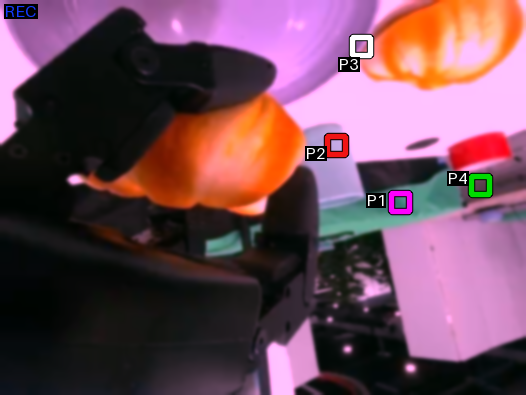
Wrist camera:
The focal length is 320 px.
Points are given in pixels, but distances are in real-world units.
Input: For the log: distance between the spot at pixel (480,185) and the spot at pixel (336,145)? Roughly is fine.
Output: ~169 cm
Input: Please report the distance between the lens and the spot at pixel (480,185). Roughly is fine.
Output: ~171 cm
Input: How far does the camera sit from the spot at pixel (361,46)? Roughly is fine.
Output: ~21 cm
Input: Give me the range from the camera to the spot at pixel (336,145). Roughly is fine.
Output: ~40 cm
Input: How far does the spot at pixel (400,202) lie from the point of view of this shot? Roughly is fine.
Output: ~89 cm
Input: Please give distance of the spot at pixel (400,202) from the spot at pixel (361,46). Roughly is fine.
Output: ~76 cm
